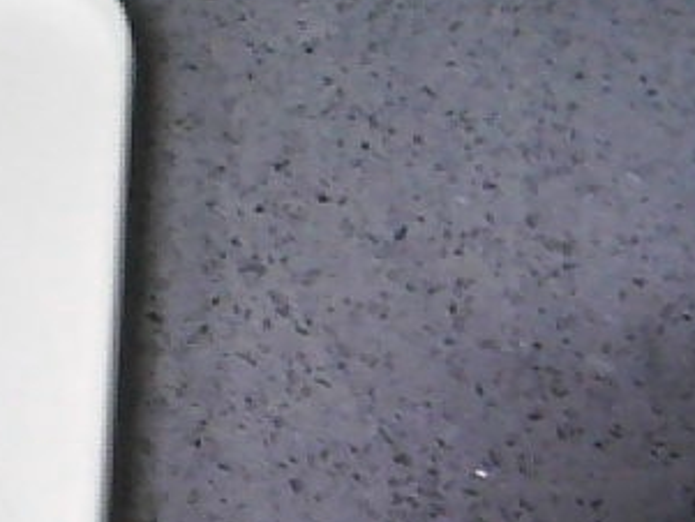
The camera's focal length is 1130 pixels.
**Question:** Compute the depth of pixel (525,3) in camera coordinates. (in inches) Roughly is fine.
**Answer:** 12 inches from the camera.

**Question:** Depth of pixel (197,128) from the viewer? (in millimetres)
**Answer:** It's about 294 millimetres away.

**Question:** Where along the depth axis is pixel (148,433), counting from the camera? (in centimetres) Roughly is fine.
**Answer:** Estimated at 27 centimetres.

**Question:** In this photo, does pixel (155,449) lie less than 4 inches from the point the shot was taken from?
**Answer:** No.

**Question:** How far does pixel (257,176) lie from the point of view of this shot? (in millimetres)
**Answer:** It's roughly 286 millimetres from the lens.

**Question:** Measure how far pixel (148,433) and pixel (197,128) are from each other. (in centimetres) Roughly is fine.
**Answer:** I'd say 8 centimetres.

